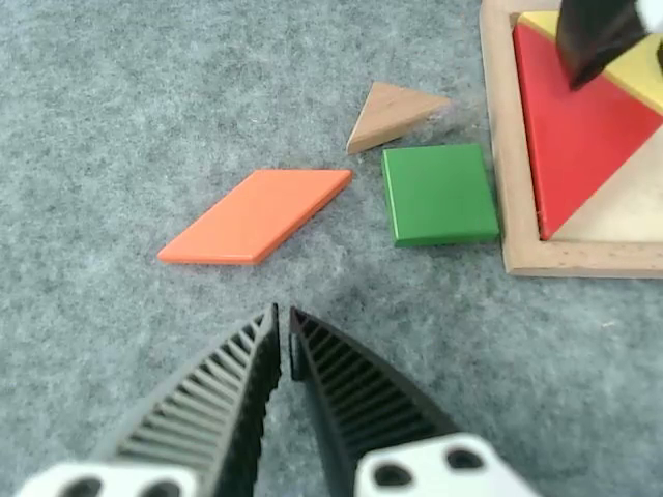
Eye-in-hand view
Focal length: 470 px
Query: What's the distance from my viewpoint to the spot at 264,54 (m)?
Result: 0.201 m
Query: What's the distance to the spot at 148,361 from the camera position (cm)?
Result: 15.2 cm
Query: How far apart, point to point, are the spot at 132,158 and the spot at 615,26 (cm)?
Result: 16.6 cm
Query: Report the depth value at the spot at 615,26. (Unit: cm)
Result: 13.5 cm
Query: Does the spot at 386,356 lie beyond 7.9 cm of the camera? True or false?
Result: true
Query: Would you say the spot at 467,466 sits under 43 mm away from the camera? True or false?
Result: false
